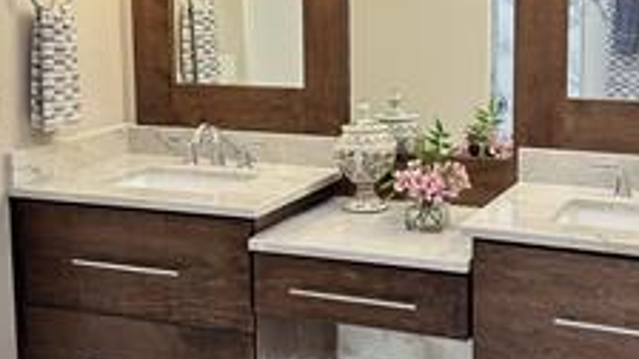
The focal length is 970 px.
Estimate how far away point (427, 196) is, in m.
2.695
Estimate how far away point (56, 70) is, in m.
2.957
